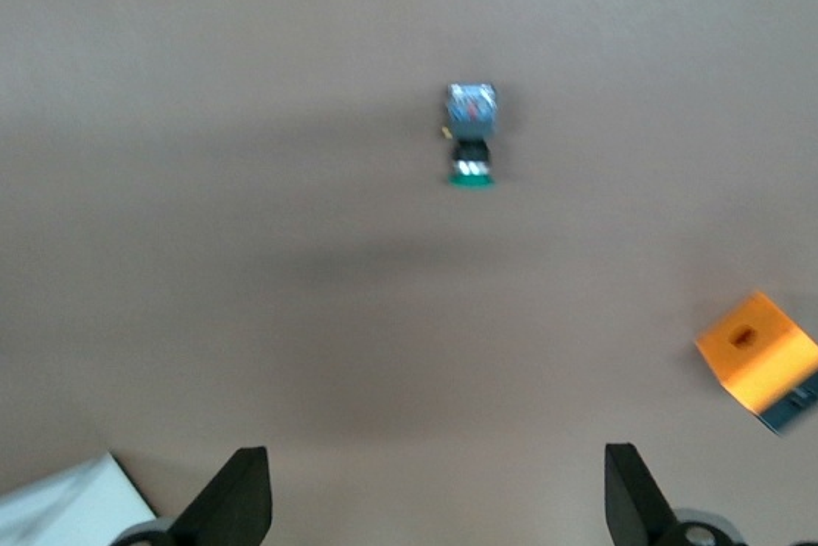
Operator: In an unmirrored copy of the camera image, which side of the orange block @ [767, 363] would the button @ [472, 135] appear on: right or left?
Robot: Left
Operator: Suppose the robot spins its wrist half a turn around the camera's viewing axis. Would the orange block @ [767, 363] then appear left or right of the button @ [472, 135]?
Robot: Left
